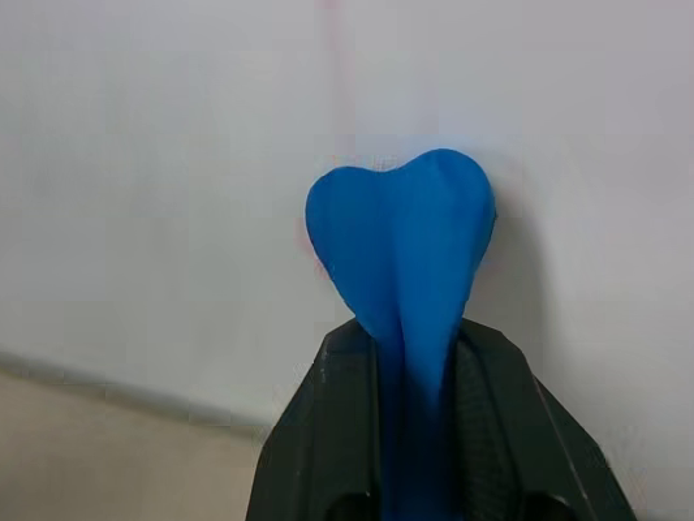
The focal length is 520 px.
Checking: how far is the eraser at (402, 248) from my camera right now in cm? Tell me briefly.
The eraser at (402, 248) is at a depth of 9.0 centimetres.
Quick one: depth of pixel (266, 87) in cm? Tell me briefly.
The distance between the lens and pixel (266, 87) is 11.0 centimetres.
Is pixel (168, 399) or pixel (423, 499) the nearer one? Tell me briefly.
Measured from the camera, the closer of pixel (168, 399) and pixel (423, 499) is pixel (423, 499).
